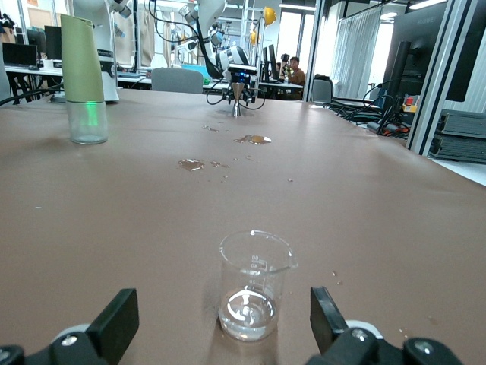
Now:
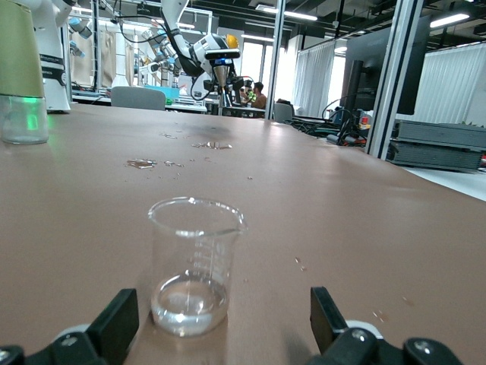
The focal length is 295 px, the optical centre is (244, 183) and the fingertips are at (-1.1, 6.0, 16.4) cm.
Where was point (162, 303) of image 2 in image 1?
[227, 313]
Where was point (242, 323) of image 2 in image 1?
[289, 332]
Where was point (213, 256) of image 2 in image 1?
[266, 277]
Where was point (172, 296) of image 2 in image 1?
[235, 308]
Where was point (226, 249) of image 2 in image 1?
[278, 276]
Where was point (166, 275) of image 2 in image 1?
[230, 290]
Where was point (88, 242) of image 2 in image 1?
[159, 250]
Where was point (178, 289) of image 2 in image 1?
[239, 302]
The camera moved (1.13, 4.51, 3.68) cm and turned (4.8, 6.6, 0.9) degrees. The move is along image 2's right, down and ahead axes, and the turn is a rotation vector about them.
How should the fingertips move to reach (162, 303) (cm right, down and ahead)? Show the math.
Same point in image 1: (227, 313)
Lens distortion: small
Corrected for the turn = (227, 313) rotated by (-4.8, -6.6, -0.9) degrees = (193, 346)
Parallax in y = 346 - 303 = 43 px
Pixels from centre = 346 - 183 = 163 px
Depth = (focal length * move down - pixels from centre * move ahead) / parallax = (295 * 4.51 - 163 * 3.68) / 43 = (1330.45 - 599.84) / 43 = 730.61 / 43 = 17.0 cm
Right of the camera = (x - centre x) * depth / focal length = (162 - 244) * 17.0 / 295 = -4.7 cm
Down from the camera = (y - centre y) * depth / focal length = (303 - 183) * 17.0 / 295 = 6.9 cm
Offset = (right, down, depth) - fingertips = (-4.7, 6.9, 17.0) - (-1.1, 6.0, 16.4) = (-3.6, 0.9, 0.6) cm
Between the fingers? maybe
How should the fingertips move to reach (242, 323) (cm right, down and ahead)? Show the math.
Same point in image 1: (289, 332)
Lens distortion: small
Corrected for the turn = (289, 332) rotated by (-4.8, -6.6, -0.9) degrees = (259, 362)
Parallax in y = 362 - 323 = 39 px
Pixels from centre = 362 - 183 = 179 px
Depth = (focal length * move down - pixels from centre * move ahead) / parallax = (295 * 4.51 - 179 * 3.68) / 39 = (1330.45 - 658.72) / 39 = 671.73 / 39 = 17.2 cm
Right of the camera = (x - centre x) * depth / focal length = (242 - 244) * 17.2 / 295 = -0.1 cm
Down from the camera = (y - centre y) * depth / focal length = (323 - 183) * 17.2 / 295 = 8.2 cm
Offset = (right, down, depth) - fingertips = (-0.1, 8.2, 17.2) - (-1.1, 6.0, 16.4) = (1.0, 2.2, 0.8) cm
Between the fingers? no
